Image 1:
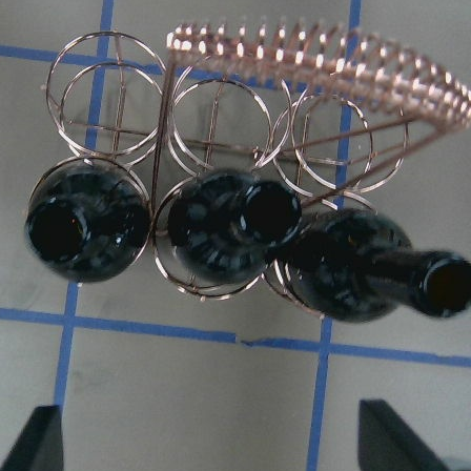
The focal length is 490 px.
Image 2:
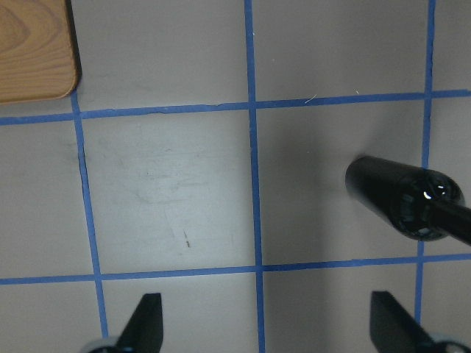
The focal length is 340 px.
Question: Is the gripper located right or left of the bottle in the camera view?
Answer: Left.

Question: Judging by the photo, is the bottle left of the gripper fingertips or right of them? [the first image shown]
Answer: Left.

